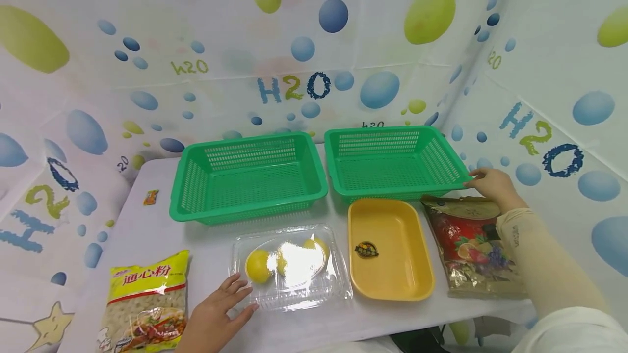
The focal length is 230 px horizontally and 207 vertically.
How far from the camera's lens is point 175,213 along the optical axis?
19.33 inches

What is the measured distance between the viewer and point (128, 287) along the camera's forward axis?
0.44 m

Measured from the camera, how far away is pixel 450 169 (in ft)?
2.09

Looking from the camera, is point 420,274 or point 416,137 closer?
point 420,274

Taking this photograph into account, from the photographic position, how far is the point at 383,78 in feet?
2.21

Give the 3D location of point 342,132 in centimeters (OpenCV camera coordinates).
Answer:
(6.4, -14.0, 69.2)

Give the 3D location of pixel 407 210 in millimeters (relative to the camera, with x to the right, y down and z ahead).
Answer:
(224, 101, 606)

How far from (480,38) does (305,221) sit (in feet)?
2.27

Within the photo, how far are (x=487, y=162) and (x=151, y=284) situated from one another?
86.2 centimetres

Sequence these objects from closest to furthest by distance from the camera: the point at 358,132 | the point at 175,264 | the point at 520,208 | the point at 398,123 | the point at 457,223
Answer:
the point at 520,208, the point at 175,264, the point at 457,223, the point at 358,132, the point at 398,123

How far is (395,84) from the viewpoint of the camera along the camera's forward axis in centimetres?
69.6

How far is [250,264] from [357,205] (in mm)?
295

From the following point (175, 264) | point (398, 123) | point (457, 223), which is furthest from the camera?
point (398, 123)

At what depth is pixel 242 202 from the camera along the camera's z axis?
2.060 ft

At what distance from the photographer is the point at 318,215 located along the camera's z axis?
2.033ft

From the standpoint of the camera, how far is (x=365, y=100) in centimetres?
72.2

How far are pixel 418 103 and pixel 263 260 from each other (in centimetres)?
68.5

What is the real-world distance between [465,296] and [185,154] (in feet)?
2.40

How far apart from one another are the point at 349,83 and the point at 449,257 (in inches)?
21.84

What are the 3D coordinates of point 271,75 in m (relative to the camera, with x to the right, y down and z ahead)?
(-0.129, -0.290, 0.609)

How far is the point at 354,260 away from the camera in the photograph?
54.4 centimetres

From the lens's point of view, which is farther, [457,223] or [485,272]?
[457,223]
